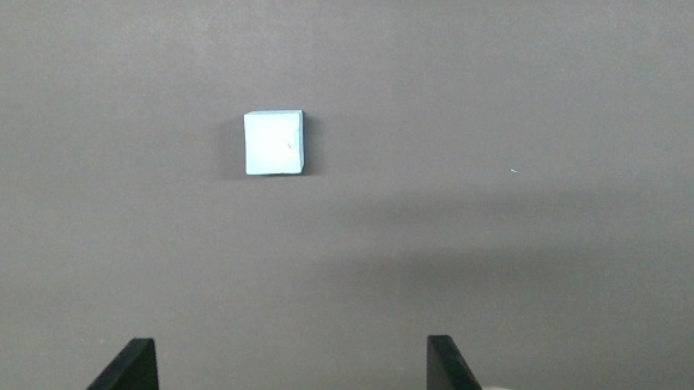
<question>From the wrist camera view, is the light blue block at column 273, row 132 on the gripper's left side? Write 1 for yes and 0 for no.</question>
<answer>1</answer>
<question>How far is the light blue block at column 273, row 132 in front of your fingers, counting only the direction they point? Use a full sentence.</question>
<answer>Looking down the gripper's axis, the fingertips are behind the light blue block at column 273, row 132 by 13.6 inches.</answer>
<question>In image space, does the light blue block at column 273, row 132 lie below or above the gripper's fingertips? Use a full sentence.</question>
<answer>In the shot, the light blue block at column 273, row 132 is above the gripper's fingertips.</answer>
